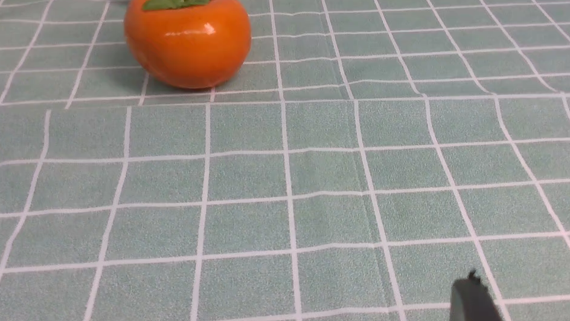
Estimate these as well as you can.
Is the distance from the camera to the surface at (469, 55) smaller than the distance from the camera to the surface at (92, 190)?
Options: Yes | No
No
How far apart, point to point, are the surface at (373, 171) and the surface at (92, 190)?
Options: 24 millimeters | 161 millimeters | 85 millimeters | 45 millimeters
161 millimeters
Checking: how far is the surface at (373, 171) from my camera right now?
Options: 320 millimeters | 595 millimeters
320 millimeters
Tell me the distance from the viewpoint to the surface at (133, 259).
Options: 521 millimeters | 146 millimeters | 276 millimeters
276 millimeters
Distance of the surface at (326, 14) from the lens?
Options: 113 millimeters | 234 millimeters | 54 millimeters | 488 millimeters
488 millimeters
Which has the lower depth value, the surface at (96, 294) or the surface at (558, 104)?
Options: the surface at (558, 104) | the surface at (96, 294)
the surface at (96, 294)
